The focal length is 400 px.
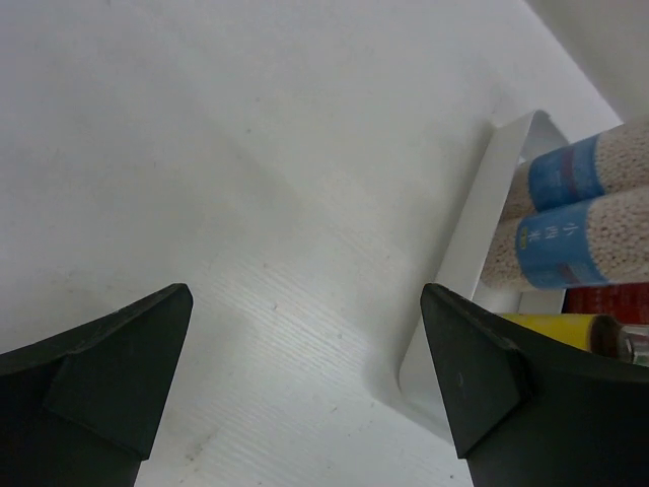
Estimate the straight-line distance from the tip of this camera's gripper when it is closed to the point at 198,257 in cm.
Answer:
9.8

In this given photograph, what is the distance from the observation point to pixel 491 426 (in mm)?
91

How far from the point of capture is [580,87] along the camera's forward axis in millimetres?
463

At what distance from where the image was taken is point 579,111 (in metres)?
0.452

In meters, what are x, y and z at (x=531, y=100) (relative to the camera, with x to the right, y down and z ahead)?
(0.225, -0.155, 0.410)

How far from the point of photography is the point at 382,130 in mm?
305

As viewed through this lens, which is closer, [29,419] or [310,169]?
[29,419]

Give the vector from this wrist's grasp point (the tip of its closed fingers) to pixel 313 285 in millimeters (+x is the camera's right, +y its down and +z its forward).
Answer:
(3, 7, 105)

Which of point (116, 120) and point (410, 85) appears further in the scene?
point (410, 85)

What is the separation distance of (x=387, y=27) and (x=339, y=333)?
254mm

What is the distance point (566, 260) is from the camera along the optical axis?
0.258m

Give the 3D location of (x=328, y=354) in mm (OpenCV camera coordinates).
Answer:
(7, 67, 251)

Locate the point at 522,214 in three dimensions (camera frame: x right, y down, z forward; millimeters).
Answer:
(169, -28, 322)

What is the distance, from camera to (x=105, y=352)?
0.093 metres

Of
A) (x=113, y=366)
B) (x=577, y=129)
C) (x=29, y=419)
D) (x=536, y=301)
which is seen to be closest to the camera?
(x=29, y=419)

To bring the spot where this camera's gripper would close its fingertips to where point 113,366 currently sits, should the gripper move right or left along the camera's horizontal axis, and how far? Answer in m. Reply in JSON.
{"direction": "left", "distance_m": 0.045}

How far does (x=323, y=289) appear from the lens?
0.845ft

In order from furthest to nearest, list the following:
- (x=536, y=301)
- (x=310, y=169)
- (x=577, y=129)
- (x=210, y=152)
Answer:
(x=577, y=129)
(x=536, y=301)
(x=310, y=169)
(x=210, y=152)

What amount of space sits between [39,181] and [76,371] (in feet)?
0.509

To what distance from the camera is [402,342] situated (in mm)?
279

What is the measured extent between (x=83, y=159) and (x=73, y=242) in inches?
1.76

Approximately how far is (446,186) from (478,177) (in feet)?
0.109

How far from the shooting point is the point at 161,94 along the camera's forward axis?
23.0 cm

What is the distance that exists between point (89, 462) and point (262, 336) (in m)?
0.148

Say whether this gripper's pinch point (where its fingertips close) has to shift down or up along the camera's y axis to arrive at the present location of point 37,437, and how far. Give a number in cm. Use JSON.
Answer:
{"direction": "down", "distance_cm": 1.8}

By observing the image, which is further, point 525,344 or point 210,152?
point 210,152

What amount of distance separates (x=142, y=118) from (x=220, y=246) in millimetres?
85
